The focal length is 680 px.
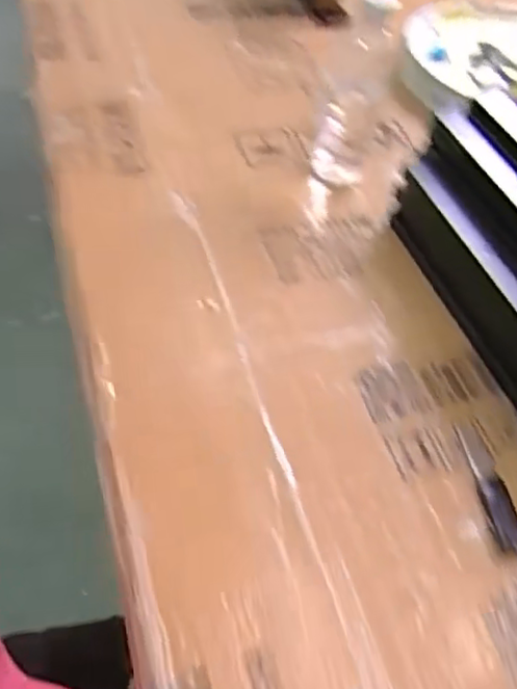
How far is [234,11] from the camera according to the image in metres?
0.90

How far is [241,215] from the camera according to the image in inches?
25.57

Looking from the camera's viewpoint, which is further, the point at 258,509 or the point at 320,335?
the point at 320,335

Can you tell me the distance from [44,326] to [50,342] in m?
0.04

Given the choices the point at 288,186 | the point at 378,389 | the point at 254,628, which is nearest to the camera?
the point at 254,628

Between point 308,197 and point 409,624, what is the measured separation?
40.5 cm

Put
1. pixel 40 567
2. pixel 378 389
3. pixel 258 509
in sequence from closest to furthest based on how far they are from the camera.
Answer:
pixel 258 509 → pixel 378 389 → pixel 40 567

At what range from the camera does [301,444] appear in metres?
0.50

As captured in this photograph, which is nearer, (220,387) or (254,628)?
(254,628)

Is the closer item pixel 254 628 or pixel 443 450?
pixel 254 628

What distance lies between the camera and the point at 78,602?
48.46 inches

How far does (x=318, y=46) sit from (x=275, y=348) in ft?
1.81

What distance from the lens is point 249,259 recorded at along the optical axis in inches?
24.33

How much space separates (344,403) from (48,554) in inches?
44.68

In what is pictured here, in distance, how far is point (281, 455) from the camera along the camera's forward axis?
496 mm

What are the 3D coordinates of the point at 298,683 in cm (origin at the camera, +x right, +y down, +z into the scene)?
(2.3, 19.4, 39.9)

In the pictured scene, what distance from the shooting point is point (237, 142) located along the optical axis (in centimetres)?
72.5

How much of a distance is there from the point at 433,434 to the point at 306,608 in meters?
0.16

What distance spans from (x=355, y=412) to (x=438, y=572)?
12.9 cm

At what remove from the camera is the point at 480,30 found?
0.85 metres

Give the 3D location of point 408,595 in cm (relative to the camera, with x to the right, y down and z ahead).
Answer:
(9.7, 16.2, 44.3)

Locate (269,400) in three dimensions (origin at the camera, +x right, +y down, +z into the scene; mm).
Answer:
(9, 42, 523)

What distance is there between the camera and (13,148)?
175.4cm
